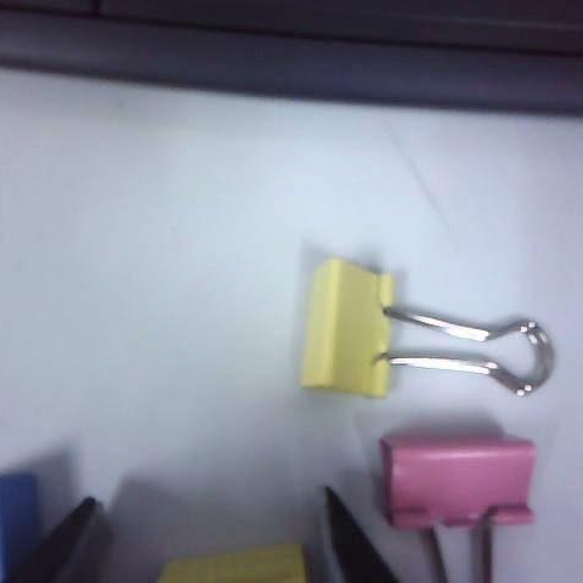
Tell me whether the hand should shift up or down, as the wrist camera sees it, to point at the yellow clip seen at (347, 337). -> up
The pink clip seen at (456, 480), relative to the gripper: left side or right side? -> right
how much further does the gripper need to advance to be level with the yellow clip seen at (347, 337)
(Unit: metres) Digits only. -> 0.02
